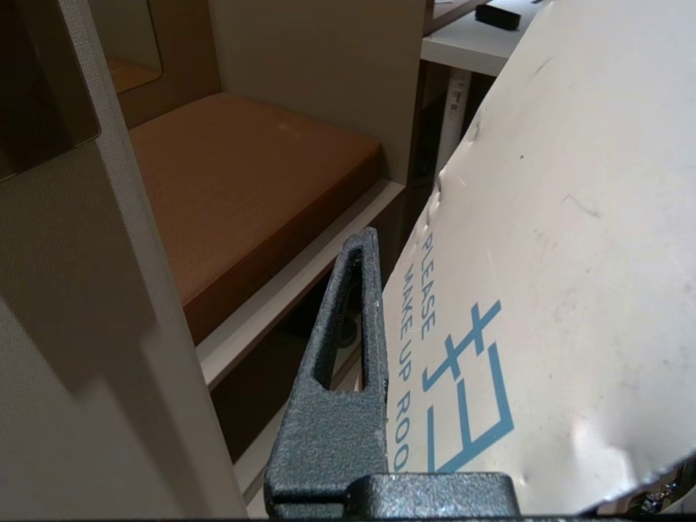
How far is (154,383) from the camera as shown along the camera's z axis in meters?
0.396

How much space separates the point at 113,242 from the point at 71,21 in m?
0.131

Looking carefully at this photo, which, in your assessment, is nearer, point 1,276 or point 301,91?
point 1,276

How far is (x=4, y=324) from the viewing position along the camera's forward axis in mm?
266

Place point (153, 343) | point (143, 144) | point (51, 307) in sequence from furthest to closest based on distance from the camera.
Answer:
1. point (143, 144)
2. point (153, 343)
3. point (51, 307)

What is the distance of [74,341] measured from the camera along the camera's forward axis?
31.1 cm

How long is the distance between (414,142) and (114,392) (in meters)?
0.760

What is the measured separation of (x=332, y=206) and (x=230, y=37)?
0.471 m

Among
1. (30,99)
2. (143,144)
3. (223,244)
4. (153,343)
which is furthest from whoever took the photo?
(143,144)

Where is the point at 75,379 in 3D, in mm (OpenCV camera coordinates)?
(-183, 80, 323)

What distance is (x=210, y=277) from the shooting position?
0.659 meters

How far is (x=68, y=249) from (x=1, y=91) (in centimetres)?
10.2

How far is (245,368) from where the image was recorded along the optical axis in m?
1.062

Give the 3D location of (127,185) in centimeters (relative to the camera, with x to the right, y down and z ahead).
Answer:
(-14.0, -4.8, 30.9)

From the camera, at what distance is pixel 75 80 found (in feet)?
0.778

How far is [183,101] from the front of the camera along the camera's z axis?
106.3 cm

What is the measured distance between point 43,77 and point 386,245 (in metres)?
0.942

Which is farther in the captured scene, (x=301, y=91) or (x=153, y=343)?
(x=301, y=91)

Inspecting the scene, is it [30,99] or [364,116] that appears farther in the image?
[364,116]

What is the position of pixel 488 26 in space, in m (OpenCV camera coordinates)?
(0.260, -0.433, 0.878)

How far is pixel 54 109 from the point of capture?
0.761 ft

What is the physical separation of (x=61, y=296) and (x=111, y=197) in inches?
2.63

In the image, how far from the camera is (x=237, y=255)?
696mm
